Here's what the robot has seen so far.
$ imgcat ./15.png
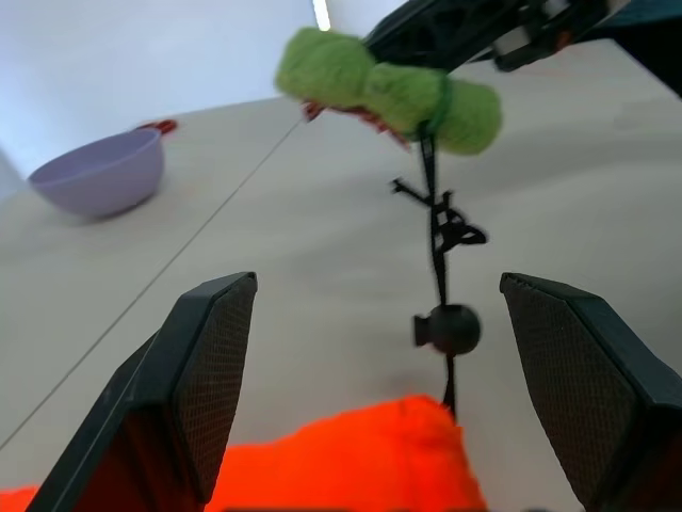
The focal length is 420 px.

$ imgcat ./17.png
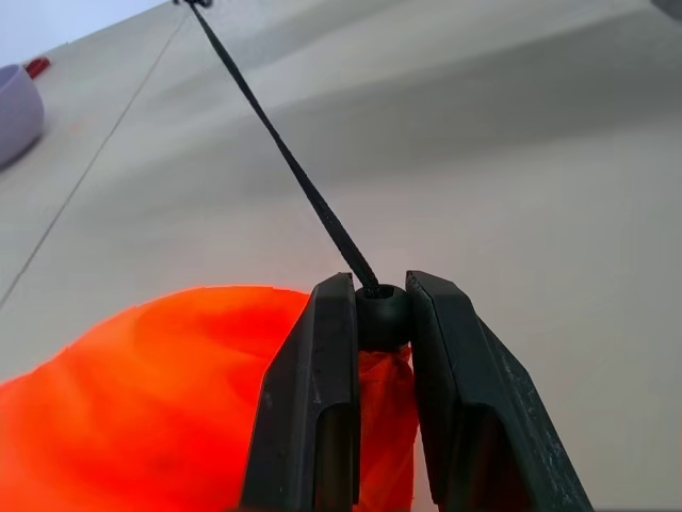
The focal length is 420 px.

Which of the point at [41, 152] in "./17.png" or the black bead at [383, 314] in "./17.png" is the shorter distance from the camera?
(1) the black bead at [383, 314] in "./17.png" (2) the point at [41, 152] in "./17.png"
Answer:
1
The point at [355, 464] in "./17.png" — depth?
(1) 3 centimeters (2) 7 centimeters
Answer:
2
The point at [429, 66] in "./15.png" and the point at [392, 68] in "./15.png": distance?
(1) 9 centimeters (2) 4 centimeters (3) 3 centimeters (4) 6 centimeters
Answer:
3
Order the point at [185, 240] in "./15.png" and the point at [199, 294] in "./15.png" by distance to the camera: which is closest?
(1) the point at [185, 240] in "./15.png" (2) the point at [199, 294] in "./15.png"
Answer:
2
